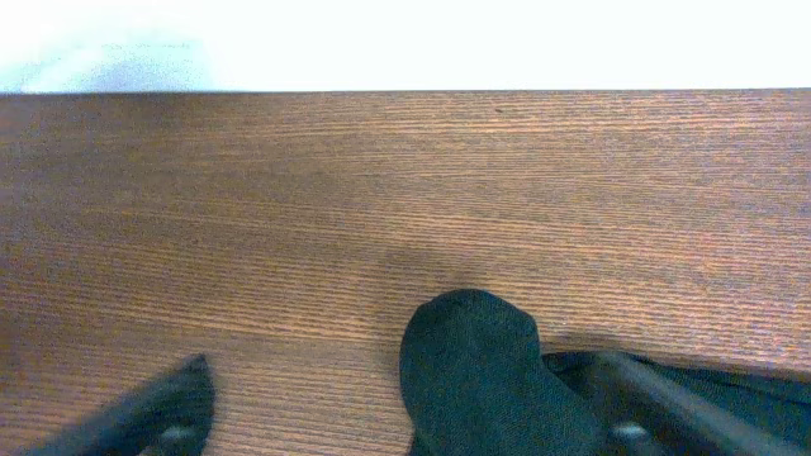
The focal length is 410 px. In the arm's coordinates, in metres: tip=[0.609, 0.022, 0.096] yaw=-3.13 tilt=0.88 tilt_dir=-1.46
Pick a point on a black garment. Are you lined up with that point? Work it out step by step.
Black garment: pixel (491, 405)
Where the gripper would land, going straight down: (426, 389)
Gap right in the picture ≈ 0.026 m
Gap up in the picture ≈ -0.006 m
Picture right, in the arm's axes = (cos(yaw), sin(yaw)) = (cos(-3.13), sin(-3.13)) = (-1.000, -0.012)
Picture up, in the arm's axes = (-sin(yaw), cos(yaw)) = (0.012, -1.000)
Move = gap right × picture right + gap up × picture up = 0.026 × (-1.000, -0.012) + (-0.006) × (0.012, -1.000) = (-0.026, 0.006) m
Target = tip + move = (0.609, 0.022) + (-0.026, 0.006) = (0.583, 0.028) m
Length of the move = √((-0.026)² + 0.006²) = 0.027 m
Lined up (within 0.02 m)? 0.027 ≥ 0.02, so no
